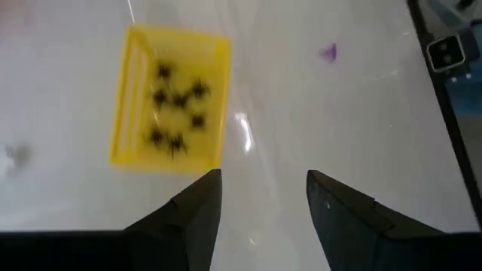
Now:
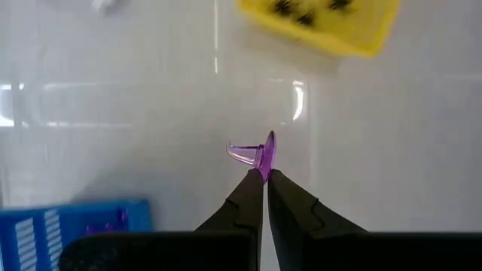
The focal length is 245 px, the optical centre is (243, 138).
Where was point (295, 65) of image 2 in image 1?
[178, 175]
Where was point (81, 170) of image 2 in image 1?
out of view
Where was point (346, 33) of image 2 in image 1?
[208, 144]
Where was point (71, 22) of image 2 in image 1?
out of view
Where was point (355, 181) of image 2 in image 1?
[247, 247]
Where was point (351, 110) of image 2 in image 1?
[228, 196]
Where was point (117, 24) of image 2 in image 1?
[25, 181]
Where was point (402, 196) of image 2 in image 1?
[285, 248]
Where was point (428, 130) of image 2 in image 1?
[287, 194]
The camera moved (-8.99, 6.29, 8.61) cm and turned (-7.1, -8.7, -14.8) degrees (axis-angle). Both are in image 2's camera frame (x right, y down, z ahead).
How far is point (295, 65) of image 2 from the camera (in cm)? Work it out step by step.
Match in image 1: (178, 175)
Lens distortion: small
Without the rotation = (178, 175) rotated by (7.1, 8.7, 14.8) degrees = (213, 132)
Shift in x = 213 − 295 = -82 px
Pixels from centre = 213 − 243 = -30 px
Depth = (focal length × move right − pixels from centre × move ahead) / shift = (245 × (-8.99) − (-30) × 8.61) / (-82) = (-2202.55 − (-258.3)) / (-82) = -1944.25 / (-82) = 23.7 cm
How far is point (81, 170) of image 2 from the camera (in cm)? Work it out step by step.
Match in image 1: out of view, so can't triangulate
Estimated depth ≈ 24.8 cm
